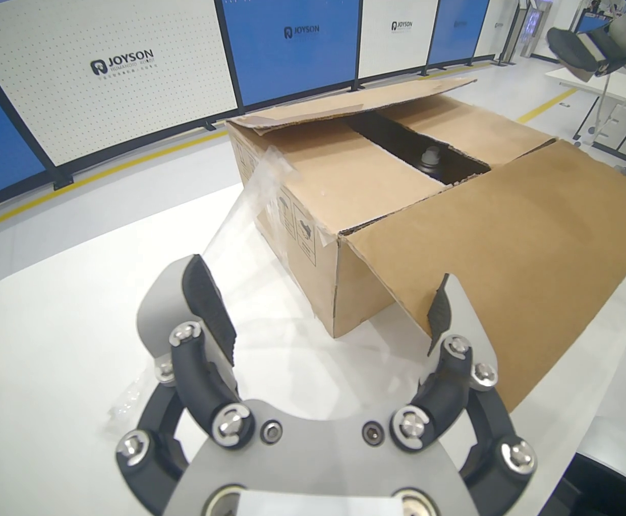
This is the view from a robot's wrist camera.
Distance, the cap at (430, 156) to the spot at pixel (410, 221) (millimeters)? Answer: Roughly 204 millimeters.
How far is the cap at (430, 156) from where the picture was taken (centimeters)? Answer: Roughly 31.3 centimeters.
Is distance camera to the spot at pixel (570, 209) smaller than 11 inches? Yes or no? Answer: yes
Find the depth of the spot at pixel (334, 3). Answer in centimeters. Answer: Roughly 211.2 centimeters from the viewpoint.
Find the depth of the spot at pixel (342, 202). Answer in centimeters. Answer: It's about 18.4 centimeters away.
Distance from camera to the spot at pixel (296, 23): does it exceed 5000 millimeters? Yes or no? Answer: no
